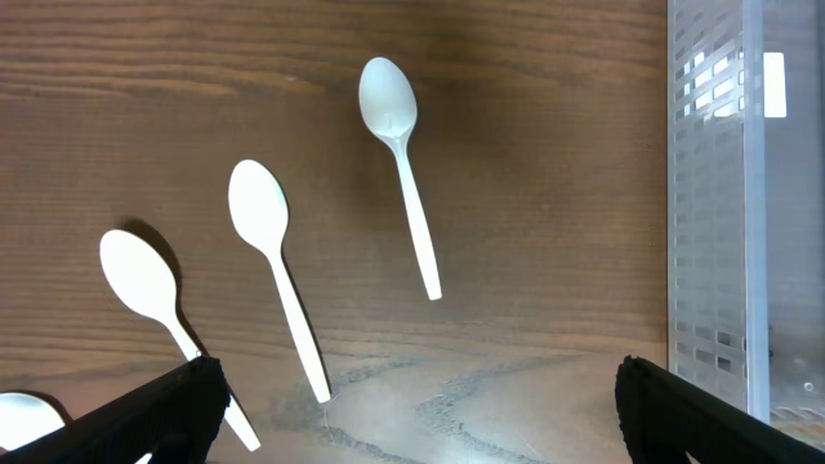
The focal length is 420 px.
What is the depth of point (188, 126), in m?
0.29
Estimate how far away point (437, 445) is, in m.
0.27
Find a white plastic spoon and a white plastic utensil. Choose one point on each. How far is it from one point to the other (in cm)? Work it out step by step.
White plastic spoon: pixel (135, 270), depth ≈ 27.1 cm
White plastic utensil: pixel (384, 90), depth ≈ 28.3 cm
Offset across the image ≈ 20.2 cm
Depth offset = 28.3 - 27.1 = 1.2 cm
Straight-line distance = sqrt(offset across the image^2 + depth offset^2) = sqrt(20.2^2 + 1.2^2) = 20.2 cm
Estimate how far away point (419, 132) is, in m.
0.28
